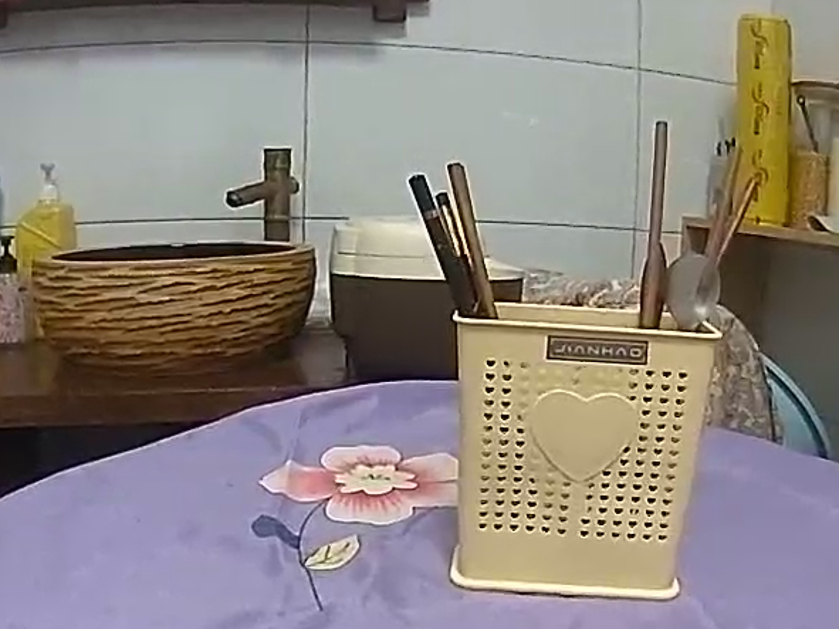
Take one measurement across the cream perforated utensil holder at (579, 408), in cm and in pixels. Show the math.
True size ~ 12.9 cm
Edges: (460, 445), (695, 456)
Size in the image = sqrt((695 - 460)**2 + (456 - 445)**2) = 235 px
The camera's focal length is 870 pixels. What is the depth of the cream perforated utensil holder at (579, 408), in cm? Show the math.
Depth = focal length * true size / size in the image = 870 * 12.9 / 235 = 47.8 cm
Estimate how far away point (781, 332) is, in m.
1.515
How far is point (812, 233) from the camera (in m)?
1.140
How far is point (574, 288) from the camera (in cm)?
114.0
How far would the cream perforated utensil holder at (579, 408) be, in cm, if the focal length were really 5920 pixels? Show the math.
Depth = focal length * true size / size in the image = 5920 * 12.9 / 235 = 325.0 cm
